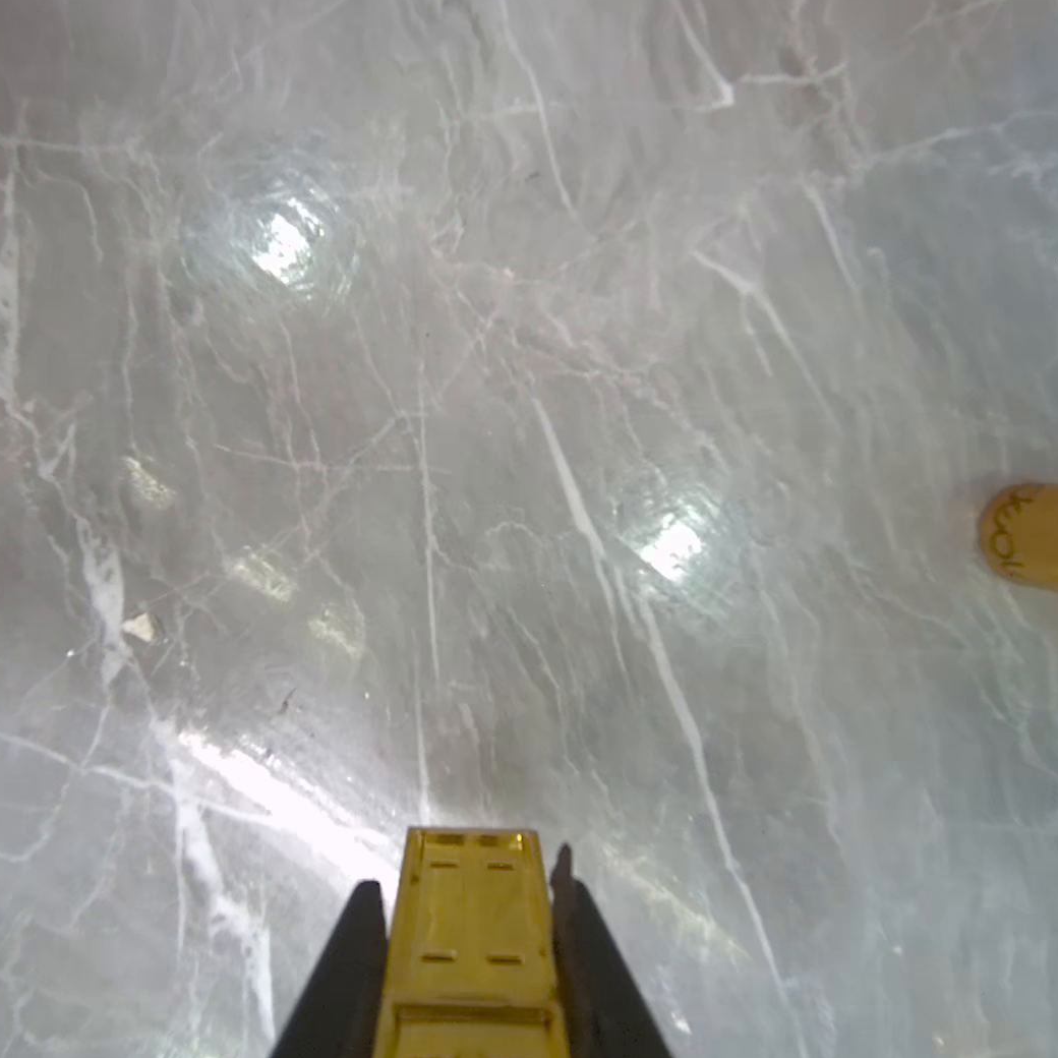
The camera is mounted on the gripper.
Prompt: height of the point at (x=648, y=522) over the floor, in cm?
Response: It's 0.0 centimeters up.

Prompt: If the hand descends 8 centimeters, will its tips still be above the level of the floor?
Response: no

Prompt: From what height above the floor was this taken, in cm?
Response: It's 14.0 centimeters up.

